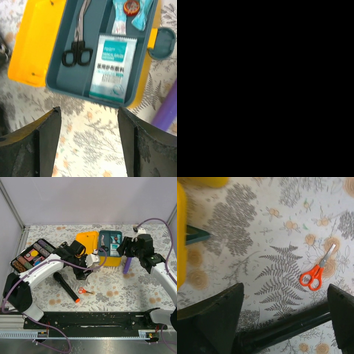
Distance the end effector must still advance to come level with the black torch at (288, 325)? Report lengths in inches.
0.8in
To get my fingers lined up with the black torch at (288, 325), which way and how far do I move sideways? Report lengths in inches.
0.2in to the right
